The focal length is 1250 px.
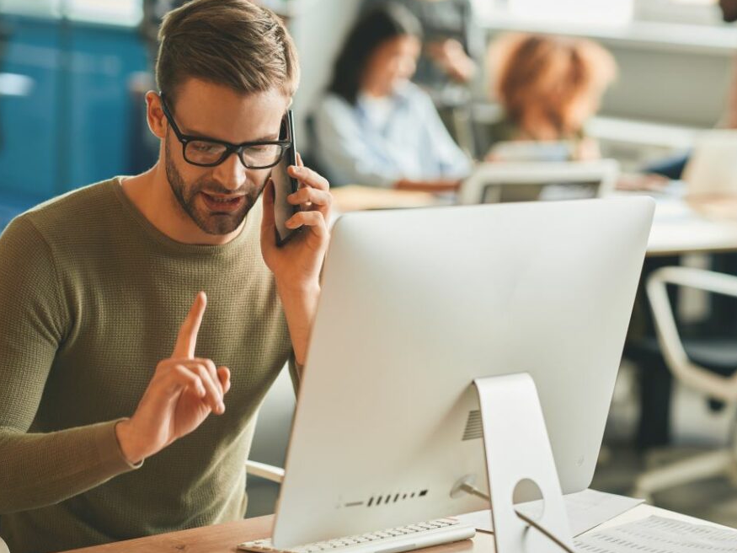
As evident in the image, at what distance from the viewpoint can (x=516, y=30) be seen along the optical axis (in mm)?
6612

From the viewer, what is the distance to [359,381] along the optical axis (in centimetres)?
113

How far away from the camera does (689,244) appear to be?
332 centimetres

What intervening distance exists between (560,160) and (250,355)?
2.49 m

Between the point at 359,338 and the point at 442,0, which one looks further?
the point at 442,0

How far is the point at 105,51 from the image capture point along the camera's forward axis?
5.64m

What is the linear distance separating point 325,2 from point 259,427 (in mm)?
5313

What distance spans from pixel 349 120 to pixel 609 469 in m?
1.55

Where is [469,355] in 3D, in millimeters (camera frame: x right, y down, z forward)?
(97, 75, 1191)

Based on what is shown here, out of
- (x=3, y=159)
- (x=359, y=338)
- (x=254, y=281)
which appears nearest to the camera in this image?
(x=359, y=338)

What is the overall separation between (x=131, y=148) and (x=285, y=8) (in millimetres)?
1105

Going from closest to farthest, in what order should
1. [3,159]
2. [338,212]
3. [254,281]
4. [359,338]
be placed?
[359,338]
[254,281]
[338,212]
[3,159]

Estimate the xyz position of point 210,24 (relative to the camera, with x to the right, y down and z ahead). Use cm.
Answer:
(-18, -29, 145)

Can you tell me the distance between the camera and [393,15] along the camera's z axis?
14.5 feet

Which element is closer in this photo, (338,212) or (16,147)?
(338,212)

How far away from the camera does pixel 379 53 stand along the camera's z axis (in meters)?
4.39

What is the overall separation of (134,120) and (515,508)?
4789 mm

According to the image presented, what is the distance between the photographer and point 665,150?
18.1ft

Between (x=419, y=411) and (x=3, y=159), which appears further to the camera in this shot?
(x=3, y=159)

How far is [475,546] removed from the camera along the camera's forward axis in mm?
1401

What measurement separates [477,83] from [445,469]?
5.88 metres

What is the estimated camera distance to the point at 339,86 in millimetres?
4461

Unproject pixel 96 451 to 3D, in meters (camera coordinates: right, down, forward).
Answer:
(-0.28, 0.18, 1.27)
